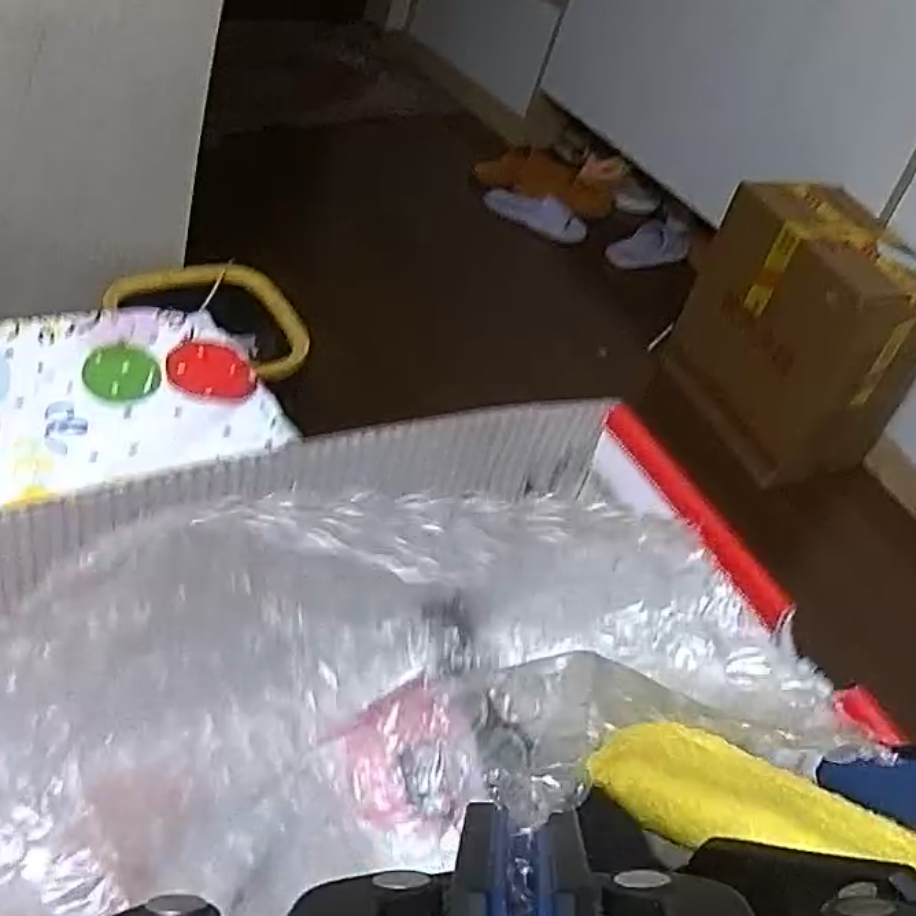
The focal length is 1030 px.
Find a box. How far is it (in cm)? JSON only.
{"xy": [804, 328], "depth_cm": 163.0}
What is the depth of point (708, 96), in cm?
196.5
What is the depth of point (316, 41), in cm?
258.5
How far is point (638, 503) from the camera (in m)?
0.31
